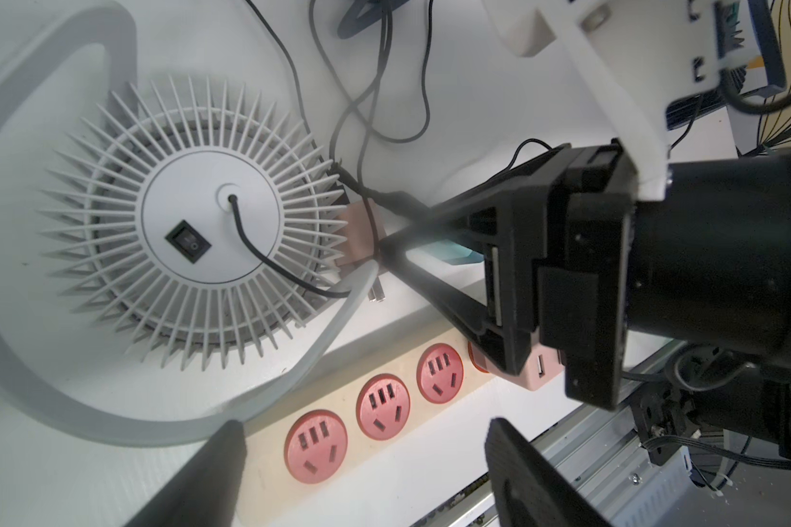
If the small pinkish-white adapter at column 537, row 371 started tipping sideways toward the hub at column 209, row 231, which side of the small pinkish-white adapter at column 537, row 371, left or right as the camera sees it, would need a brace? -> left
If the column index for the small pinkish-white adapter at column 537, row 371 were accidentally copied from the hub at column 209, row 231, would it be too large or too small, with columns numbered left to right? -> too small
